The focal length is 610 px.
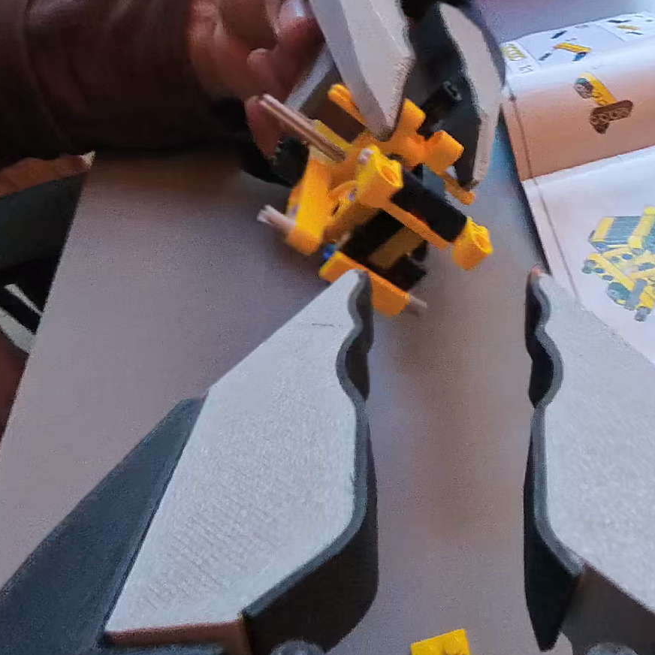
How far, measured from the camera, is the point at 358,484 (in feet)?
0.26

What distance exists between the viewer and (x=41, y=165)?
950 millimetres

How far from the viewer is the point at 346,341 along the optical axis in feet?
0.36

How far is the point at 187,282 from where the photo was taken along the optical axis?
0.32 metres

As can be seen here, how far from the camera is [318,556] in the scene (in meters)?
0.07

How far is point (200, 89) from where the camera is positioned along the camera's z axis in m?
0.34

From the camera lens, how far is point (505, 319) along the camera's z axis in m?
0.23

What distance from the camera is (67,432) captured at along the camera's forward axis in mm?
284

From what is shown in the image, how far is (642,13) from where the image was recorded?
0.31 meters
